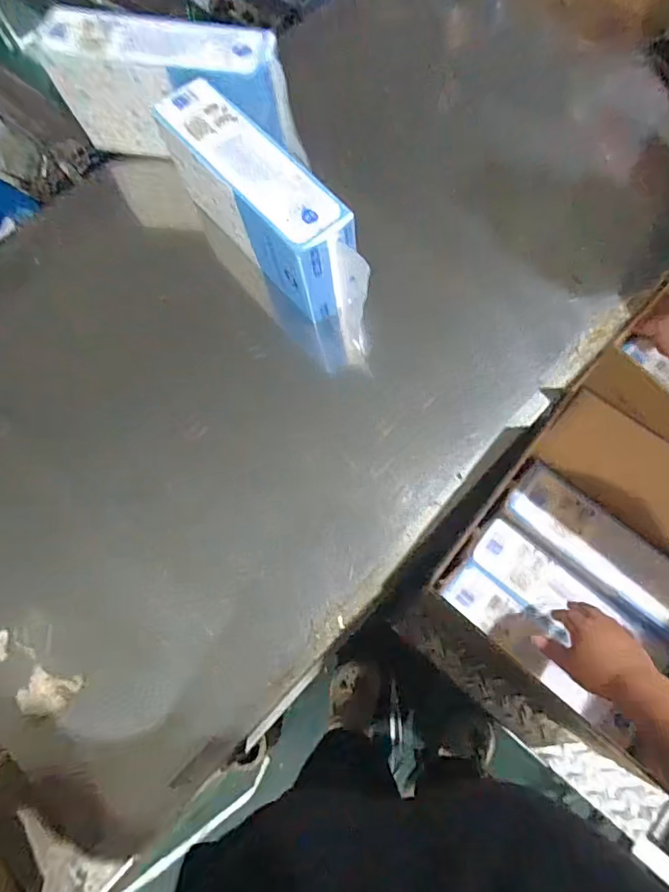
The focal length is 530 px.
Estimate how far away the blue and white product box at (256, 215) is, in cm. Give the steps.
Edges: (156, 103), (349, 303)
Physical size ≈ 38.0 cm
Apparent size = √((349 − 156)² + (303 − 103)²) = 278 px
Depth = focal length × physical size / apparent size = 530 × 38.0 / 278 = 72.4 cm
